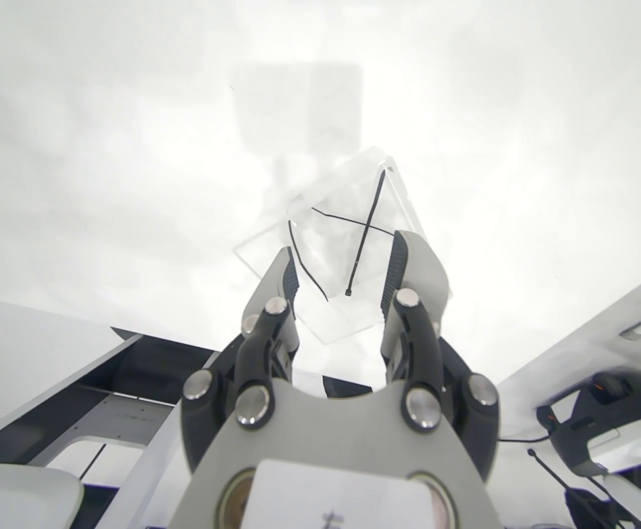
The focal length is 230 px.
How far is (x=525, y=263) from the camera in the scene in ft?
0.578

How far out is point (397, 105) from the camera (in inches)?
4.80

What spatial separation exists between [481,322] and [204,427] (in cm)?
22.9

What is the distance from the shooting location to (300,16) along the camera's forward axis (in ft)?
0.341

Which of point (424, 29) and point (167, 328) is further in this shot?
point (167, 328)

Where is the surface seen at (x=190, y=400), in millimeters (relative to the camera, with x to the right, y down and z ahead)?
(-43, 44, 65)

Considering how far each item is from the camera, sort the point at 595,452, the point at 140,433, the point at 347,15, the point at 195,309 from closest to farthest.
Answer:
the point at 347,15
the point at 195,309
the point at 140,433
the point at 595,452

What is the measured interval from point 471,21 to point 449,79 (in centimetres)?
2.2

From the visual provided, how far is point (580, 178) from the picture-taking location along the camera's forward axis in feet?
0.463

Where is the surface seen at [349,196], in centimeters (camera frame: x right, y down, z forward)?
(0.6, -3.4, 14.9)

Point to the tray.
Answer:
(344,315)

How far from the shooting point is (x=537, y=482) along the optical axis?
211.7 cm

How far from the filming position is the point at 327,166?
0.456 feet

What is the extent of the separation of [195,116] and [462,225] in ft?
0.597

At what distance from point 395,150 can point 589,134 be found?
110mm

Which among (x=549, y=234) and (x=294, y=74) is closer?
(x=294, y=74)

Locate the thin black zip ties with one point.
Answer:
(365,232)

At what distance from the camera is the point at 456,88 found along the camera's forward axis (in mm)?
117

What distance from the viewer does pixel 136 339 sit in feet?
1.854
